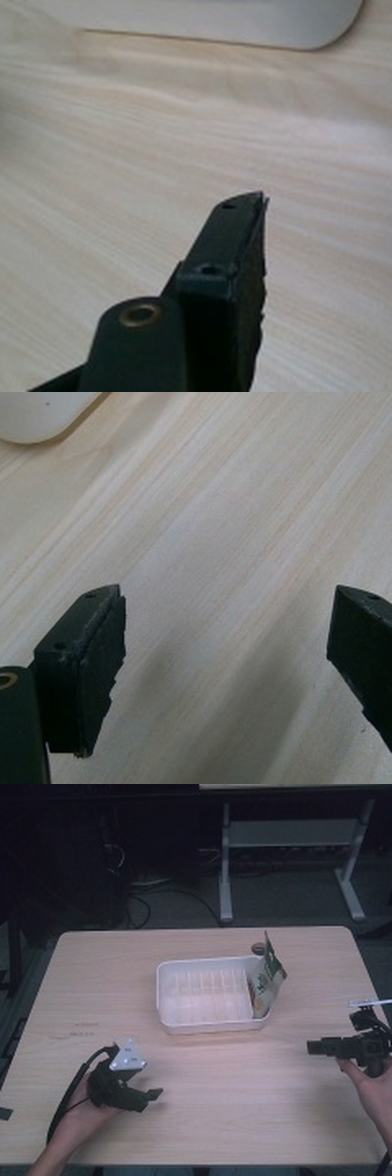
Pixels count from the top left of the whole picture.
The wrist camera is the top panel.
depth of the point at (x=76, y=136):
0.310 meters
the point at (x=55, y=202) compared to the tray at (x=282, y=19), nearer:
the tray at (x=282, y=19)
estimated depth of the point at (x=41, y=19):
0.381 meters
